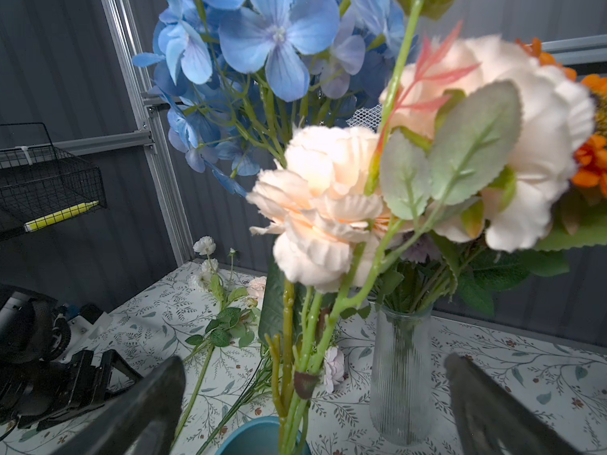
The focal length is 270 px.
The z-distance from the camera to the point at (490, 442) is 79 millimetres.
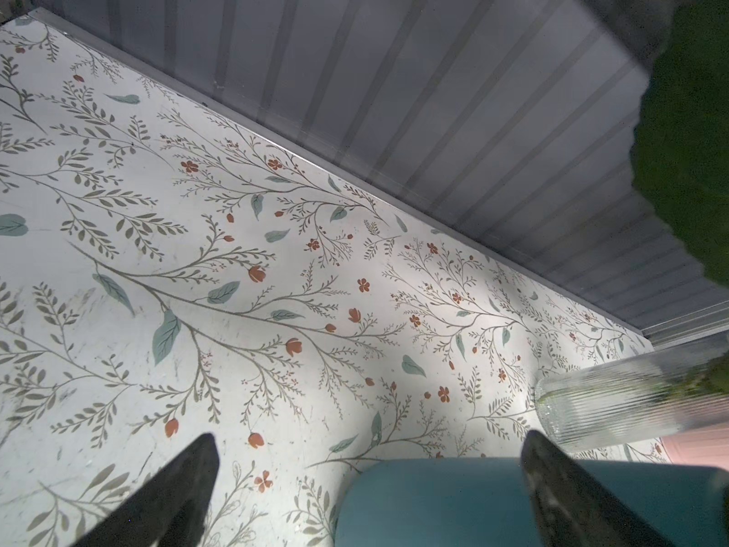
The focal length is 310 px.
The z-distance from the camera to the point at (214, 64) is 362 millimetres.
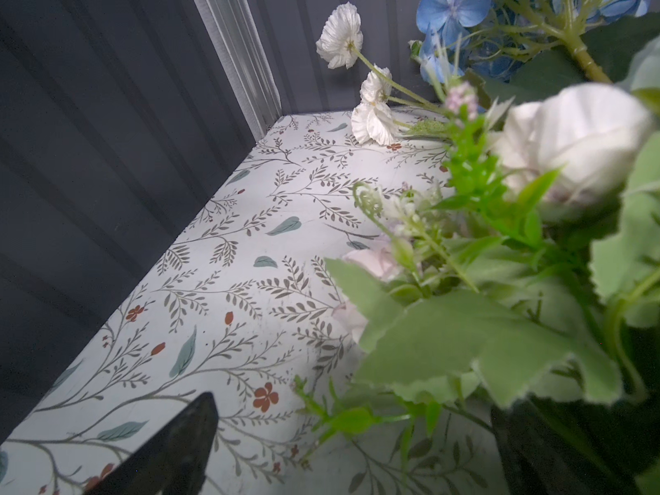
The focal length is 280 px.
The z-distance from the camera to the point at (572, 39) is 170 millimetres.
